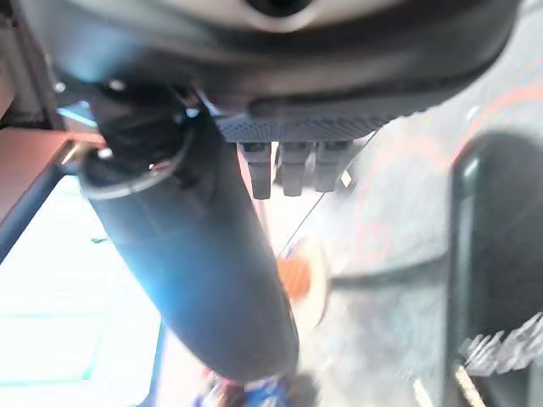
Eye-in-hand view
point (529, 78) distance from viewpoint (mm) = 202
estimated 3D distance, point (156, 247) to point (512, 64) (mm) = 310
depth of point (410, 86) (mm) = 51
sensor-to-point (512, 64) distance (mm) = 215
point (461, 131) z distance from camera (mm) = 263
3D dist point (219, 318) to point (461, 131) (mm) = 302
